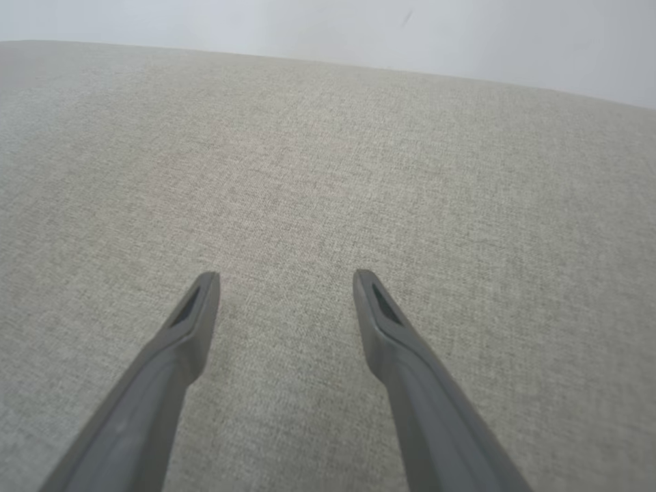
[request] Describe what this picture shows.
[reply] Two grey gripper fingers reach over a plain, grey-beige surface with a fabric-like texture, with a pale background behind it.
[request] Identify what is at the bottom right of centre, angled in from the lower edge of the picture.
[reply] It is one of the gripper's grey fingers.
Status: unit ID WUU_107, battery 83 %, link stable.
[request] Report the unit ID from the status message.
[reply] WUU_107
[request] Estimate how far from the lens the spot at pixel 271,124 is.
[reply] 0.20 m.
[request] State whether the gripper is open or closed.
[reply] Open
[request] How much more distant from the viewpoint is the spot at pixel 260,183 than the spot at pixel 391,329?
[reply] 0.08 m.
